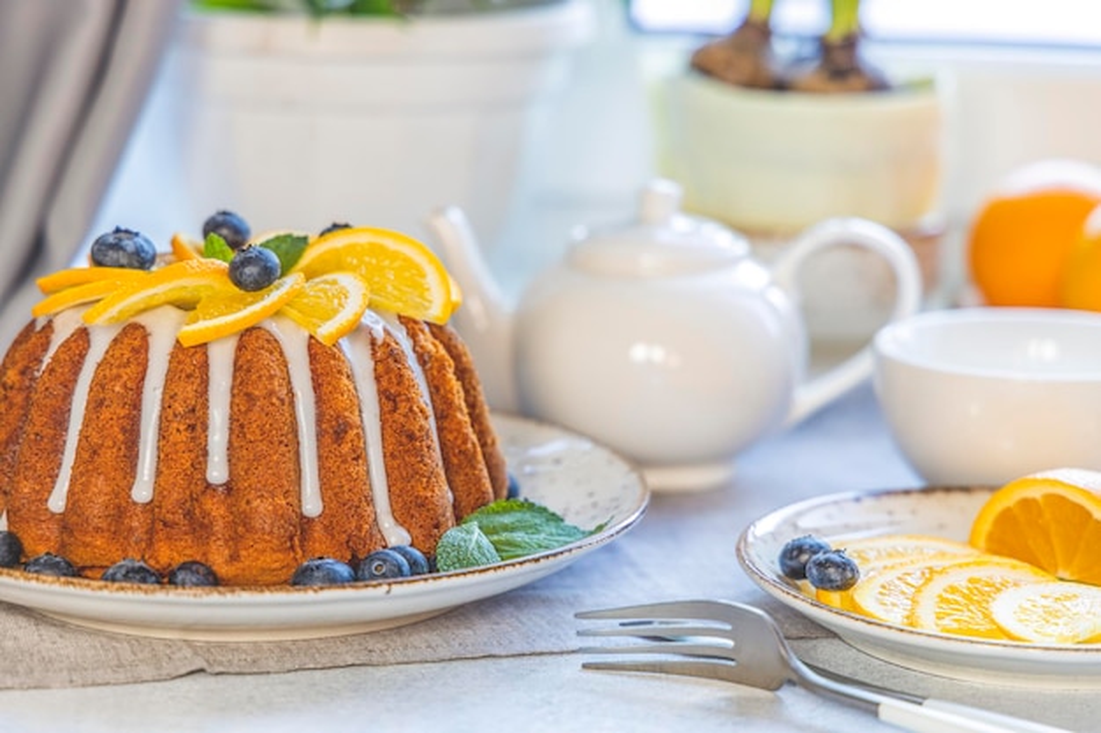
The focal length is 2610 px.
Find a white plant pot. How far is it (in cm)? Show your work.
Pixel: (811, 181)
Opposite edges: (656, 97), (938, 245)
Span in pixels = √((938 − 656)² + (245 − 97)²) = 318 px
Actual span ≈ 15.8 cm
Distance = focal length × actual span ÷ span in pixels = 2610 × 15.8 ÷ 318 = 129.7 cm
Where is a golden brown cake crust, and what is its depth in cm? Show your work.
Pixel: (109, 463)
Opposite edges: (95, 573), (127, 326)
Span in pixels = √((127 − 95)² + (573 − 326)²) = 249 px
Actual span ≈ 8.8 cm
Distance = focal length × actual span ÷ span in pixels = 2610 × 8.8 ÷ 249 = 92.2 cm
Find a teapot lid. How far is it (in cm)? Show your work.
Pixel: (658, 241)
Opposite edges: (570, 250), (744, 238)
Span in pixels = √((744 − 570)² + (250 − 238)²) = 174 px
Actual span ≈ 7.3 cm
Distance = focal length × actual span ÷ span in pixels = 2610 × 7.3 ÷ 174 = 109.5 cm
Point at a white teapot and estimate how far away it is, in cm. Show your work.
Pixel: (662, 334)
Opposite edges: (458, 327), (915, 310)
Span in pixels = √((915 − 458)² + (327 − 310)²) = 457 px
Actual span ≈ 19.1 cm
Distance = focal length × actual span ÷ span in pixels = 2610 × 19.1 ÷ 457 = 109.1 cm
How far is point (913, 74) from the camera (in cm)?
135.1
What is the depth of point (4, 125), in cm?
114.2
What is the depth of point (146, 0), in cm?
112.8
